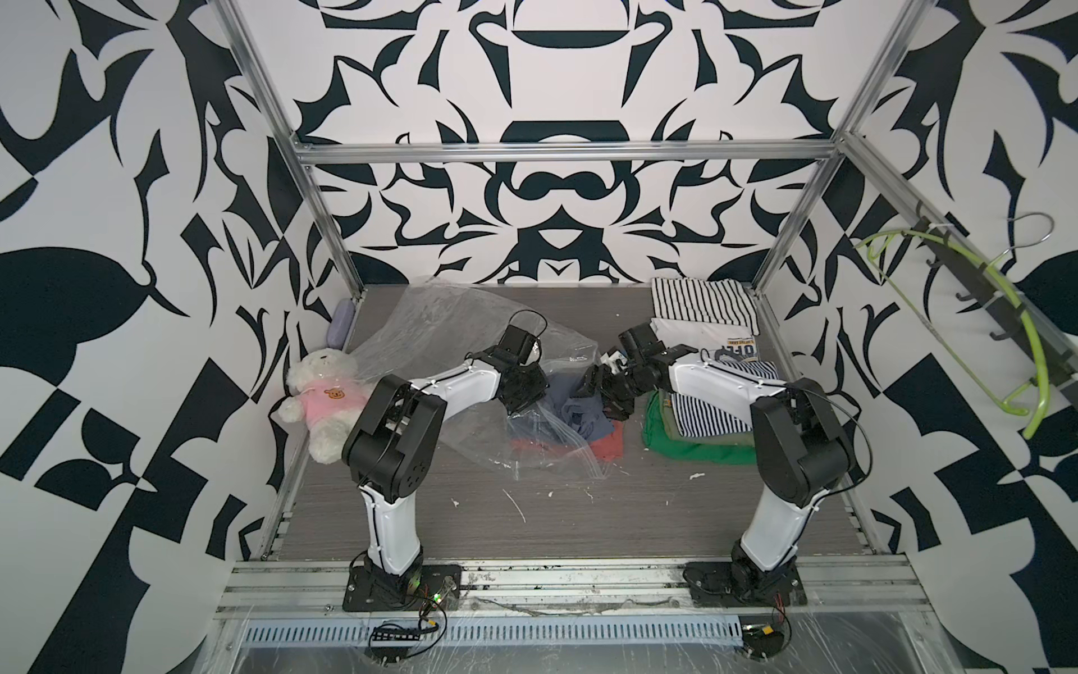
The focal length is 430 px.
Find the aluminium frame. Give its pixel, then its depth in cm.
(754, 614), 73.5 cm
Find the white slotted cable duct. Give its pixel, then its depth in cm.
(451, 631), 71.4 cm
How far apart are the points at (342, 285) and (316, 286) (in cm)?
14.9
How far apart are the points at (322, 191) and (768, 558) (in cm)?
116.5
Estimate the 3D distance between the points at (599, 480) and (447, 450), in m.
0.318
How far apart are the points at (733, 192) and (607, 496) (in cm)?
77.8
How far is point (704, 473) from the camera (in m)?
0.884
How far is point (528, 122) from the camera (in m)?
0.925
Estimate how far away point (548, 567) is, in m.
0.781
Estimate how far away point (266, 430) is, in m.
0.895
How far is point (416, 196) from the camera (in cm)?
104.6
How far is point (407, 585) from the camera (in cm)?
65.1
